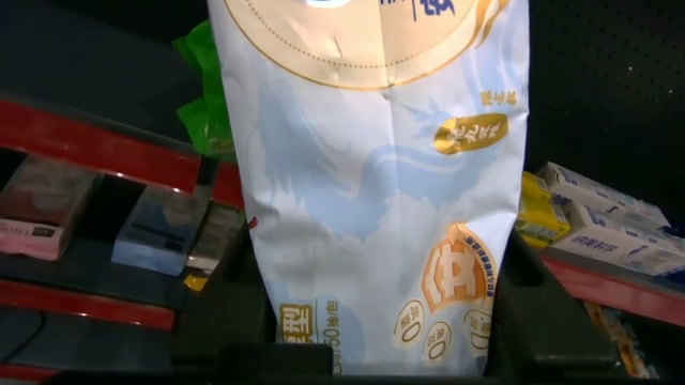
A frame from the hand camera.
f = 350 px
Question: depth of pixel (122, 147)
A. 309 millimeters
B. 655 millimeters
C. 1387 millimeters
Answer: A

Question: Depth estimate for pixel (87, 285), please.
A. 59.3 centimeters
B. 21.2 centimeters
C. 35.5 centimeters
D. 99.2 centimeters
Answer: A

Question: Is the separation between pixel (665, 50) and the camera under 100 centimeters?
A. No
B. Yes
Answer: B

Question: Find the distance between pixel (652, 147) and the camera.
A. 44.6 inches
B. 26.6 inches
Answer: B

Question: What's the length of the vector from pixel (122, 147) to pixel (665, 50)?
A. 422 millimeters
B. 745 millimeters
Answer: B

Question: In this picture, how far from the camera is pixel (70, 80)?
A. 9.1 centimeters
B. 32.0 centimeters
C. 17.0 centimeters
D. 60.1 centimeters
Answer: B

